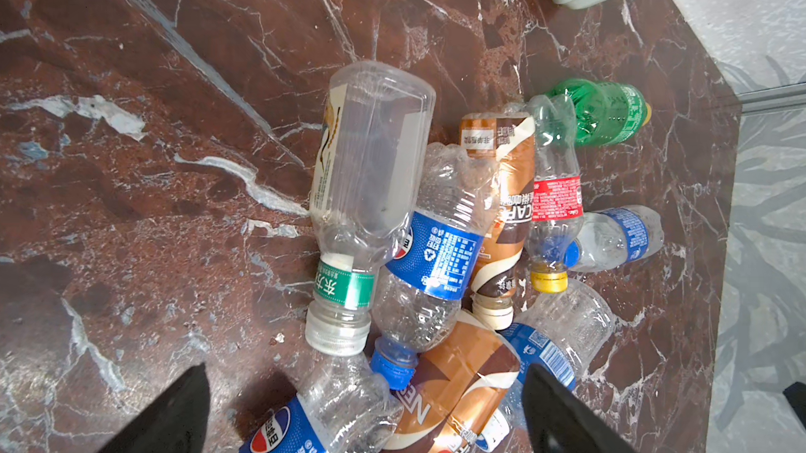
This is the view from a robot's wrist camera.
[request] In the wrist cam view, is the green bottle at pixel x=613, y=108 up or down from where the gripper points, and by how much? (Unit: centimetres)
[reply] Up: 0.4 cm
[request] Operator question: is the green bottle at pixel x=613, y=108 to the gripper's left in this view?
(1) Yes (2) No
[reply] (2)
[request] Depth to the green bottle at pixel x=613, y=108, please.
(1) 8.0 cm (2) 16.2 cm (3) 32.6 cm (4) 4.0 cm
[reply] (3)
